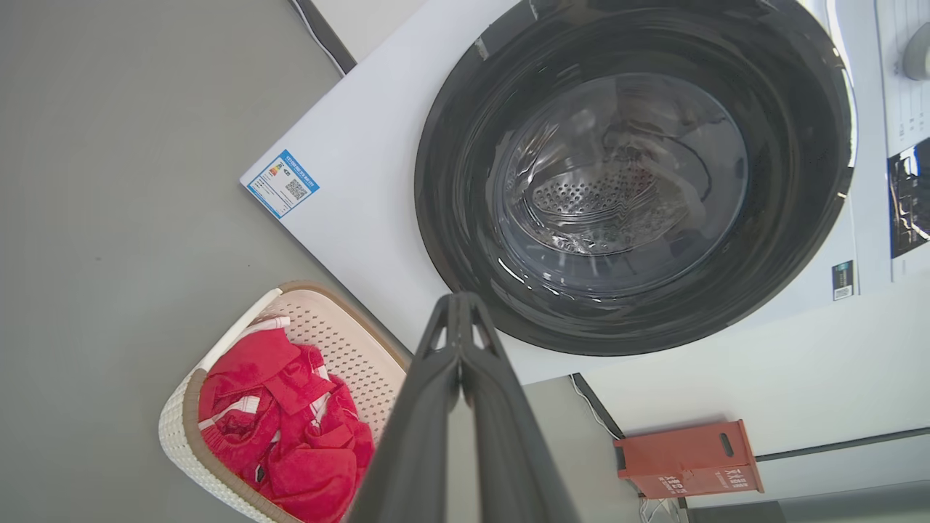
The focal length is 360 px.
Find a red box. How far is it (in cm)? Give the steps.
Location: (689, 462)
Edges: (682, 429), (692, 494)
Size in the image = √((692 − 682)² + (494 − 429)²) = 66 px
True size ≈ 29.1 cm
Distance = focal length × true size / size in the image = 360 × 29.1 / 66 = 158.7 cm
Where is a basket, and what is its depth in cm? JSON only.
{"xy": [363, 358], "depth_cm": 55.4}
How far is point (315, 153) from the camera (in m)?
0.508
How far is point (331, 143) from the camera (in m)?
0.496
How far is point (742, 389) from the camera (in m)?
1.496
